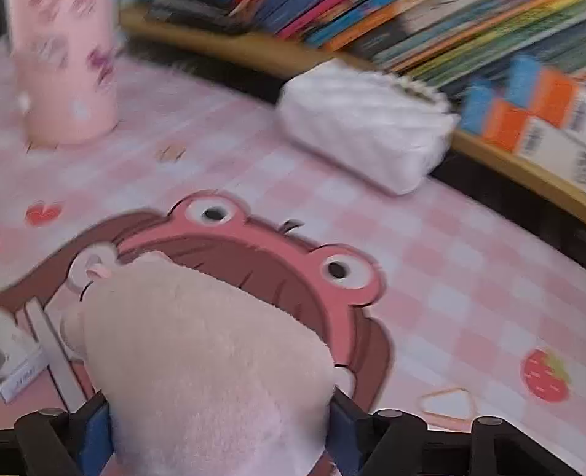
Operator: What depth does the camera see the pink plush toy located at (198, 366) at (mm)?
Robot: 104 mm or so.
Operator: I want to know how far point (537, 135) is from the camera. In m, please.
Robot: The camera is 0.337 m from point (537, 135).
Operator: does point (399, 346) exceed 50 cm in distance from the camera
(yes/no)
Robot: no
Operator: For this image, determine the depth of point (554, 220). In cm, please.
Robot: Maybe 35.2 cm.
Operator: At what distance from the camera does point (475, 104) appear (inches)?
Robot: About 14.0 in.
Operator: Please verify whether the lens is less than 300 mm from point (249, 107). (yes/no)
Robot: no
